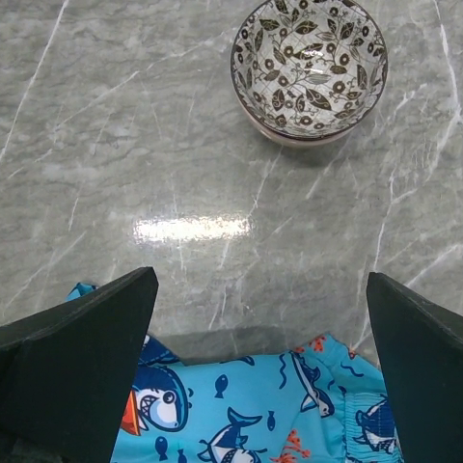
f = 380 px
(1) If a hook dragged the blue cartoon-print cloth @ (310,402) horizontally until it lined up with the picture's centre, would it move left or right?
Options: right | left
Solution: left
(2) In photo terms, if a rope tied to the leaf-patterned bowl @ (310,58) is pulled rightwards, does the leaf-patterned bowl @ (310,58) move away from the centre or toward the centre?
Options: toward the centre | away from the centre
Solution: away from the centre
